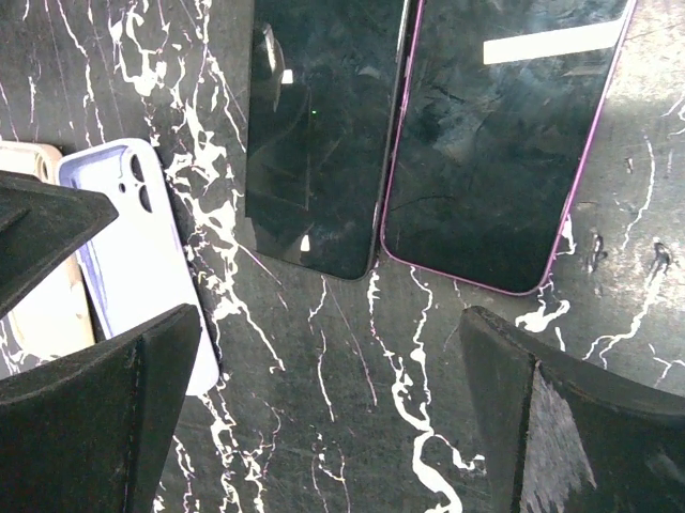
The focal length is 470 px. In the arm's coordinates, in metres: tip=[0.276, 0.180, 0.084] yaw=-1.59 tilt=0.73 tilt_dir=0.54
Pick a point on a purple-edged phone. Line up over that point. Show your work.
Purple-edged phone: pixel (513, 58)
Spot straight below the gripper: (395, 265)
Error right in the picture ≈ 0.043 m
Error up in the picture ≈ 0.083 m
Picture right, in the arm's axes = (cos(yaw), sin(yaw)) = (cos(-1.59), sin(-1.59)) = (-0.019, -1.000)
Picture up, in the arm's axes = (-sin(yaw), cos(yaw)) = (1.000, -0.019)
Move = error right × picture right + error up × picture up = 0.043 × (-0.019, -1.000) + 0.083 × (1.000, -0.019) = (0.082, -0.045) m
Goal = tip + move = (0.276, 0.180) + (0.082, -0.045) = (0.358, 0.135) m
Length of the move = √(0.082² + (-0.045)²) = 0.094 m
Lined up before moving (within 0.02 m)? 0.094 ≥ 0.02, so no
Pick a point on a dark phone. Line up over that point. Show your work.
Dark phone: pixel (326, 42)
Spot straight below the gripper: (395, 265)
Error right in the picture ≈ -0.032 m
Error up in the picture ≈ 0.093 m
Picture right, in the arm's axes = (cos(yaw), sin(yaw)) = (cos(-1.59), sin(-1.59)) = (-0.019, -1.000)
Picture up, in the arm's axes = (-sin(yaw), cos(yaw)) = (1.000, -0.019)
Move = error right × picture right + error up × picture up = -0.032 × (-0.019, -1.000) + 0.093 × (1.000, -0.019) = (0.094, 0.030) m
Goal = tip + move = (0.276, 0.180) + (0.094, 0.030) = (0.370, 0.210) m
Length of the move = √(0.094² + 0.030²) = 0.099 m
Lined up before moving (within 0.02 m)? 0.099 ≥ 0.02, so no
